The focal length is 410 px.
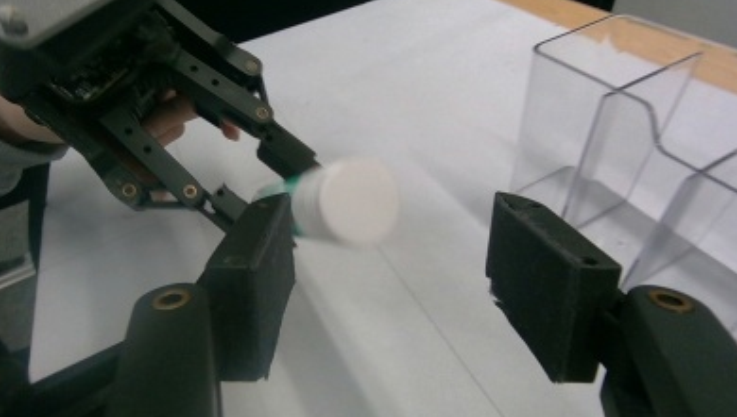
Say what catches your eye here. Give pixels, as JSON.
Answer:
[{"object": "white cap", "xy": [348, 200]}]

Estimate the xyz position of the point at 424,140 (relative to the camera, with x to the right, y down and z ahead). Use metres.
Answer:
(0.043, -0.053, 0.321)

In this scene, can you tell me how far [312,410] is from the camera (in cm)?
18.7

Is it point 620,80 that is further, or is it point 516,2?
point 516,2

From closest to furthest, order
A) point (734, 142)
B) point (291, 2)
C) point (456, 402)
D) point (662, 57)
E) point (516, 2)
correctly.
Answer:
point (456, 402) → point (662, 57) → point (734, 142) → point (516, 2) → point (291, 2)

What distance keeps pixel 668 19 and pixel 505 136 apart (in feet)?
6.09

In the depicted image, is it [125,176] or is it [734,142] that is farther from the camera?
[734,142]

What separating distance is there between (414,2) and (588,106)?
0.40 m

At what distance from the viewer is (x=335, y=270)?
0.24m

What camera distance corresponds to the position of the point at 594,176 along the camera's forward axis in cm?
20.0

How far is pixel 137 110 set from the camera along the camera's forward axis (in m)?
0.17

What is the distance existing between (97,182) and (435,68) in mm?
316

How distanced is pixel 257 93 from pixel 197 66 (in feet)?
0.10

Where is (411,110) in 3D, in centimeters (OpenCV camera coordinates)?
(3.6, -8.4, 35.2)

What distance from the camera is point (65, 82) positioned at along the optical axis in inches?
5.67

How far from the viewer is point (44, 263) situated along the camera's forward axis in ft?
0.88

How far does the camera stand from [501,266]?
9.8 centimetres

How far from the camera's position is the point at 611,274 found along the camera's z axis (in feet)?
0.24
